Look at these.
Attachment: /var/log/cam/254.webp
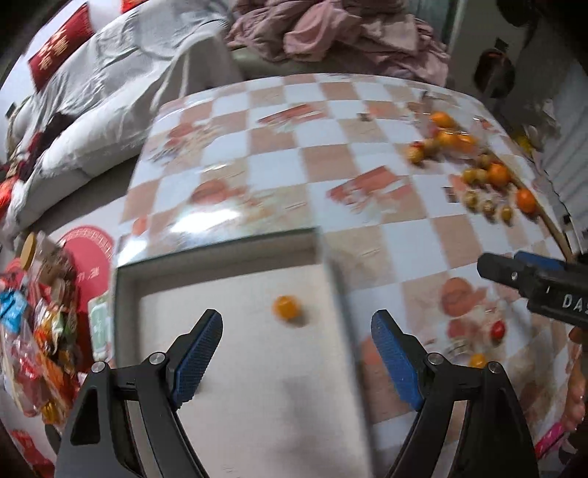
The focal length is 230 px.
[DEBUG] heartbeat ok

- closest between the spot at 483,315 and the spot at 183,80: spot at 483,315
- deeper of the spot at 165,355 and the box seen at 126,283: box seen at 126,283
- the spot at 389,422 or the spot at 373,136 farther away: spot at 373,136
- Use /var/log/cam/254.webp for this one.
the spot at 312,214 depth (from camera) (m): 0.233
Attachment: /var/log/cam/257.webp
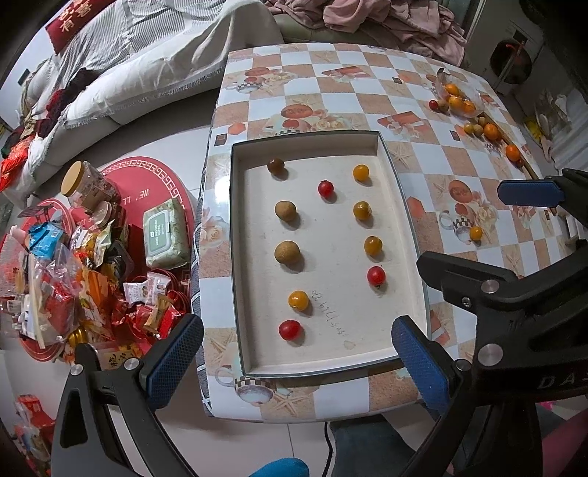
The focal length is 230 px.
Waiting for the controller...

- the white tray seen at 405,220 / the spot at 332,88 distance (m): 0.293
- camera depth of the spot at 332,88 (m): 0.347
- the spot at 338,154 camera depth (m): 0.305
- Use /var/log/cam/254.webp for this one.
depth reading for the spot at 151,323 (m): 0.189
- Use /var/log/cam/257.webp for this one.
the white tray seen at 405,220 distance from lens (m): 0.256
